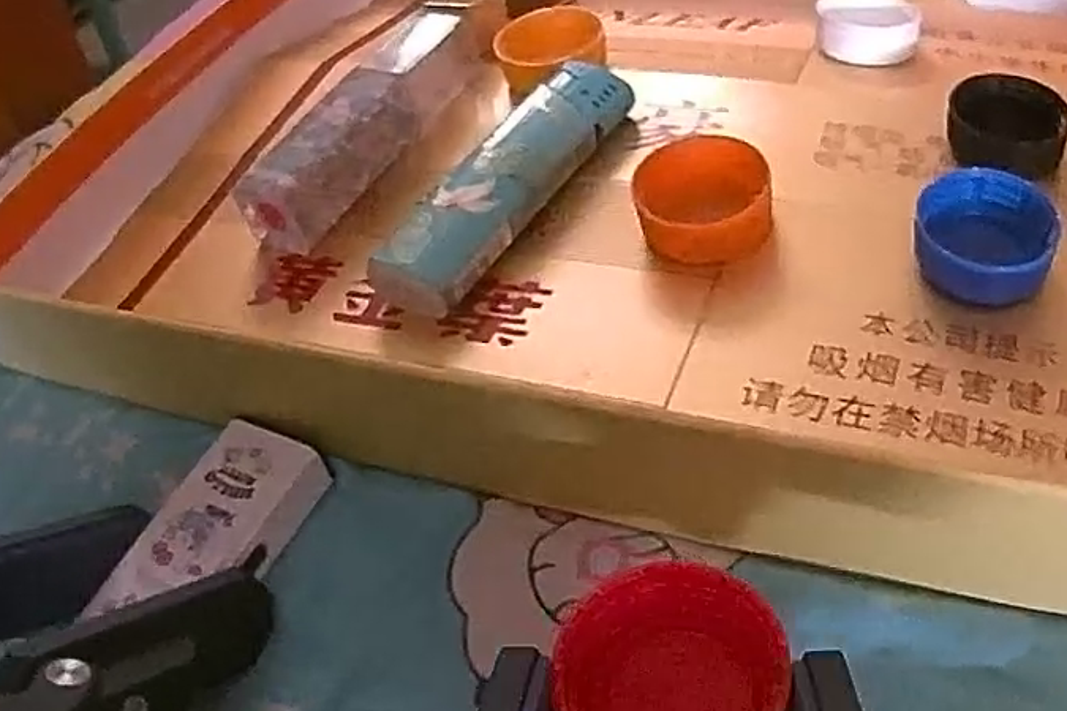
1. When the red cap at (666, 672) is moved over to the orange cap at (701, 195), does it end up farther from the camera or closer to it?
farther
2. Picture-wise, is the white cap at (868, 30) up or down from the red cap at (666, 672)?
up
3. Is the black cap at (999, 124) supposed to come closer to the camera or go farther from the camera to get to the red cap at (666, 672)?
closer
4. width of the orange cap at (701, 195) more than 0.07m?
no
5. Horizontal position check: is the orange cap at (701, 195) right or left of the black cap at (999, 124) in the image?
left
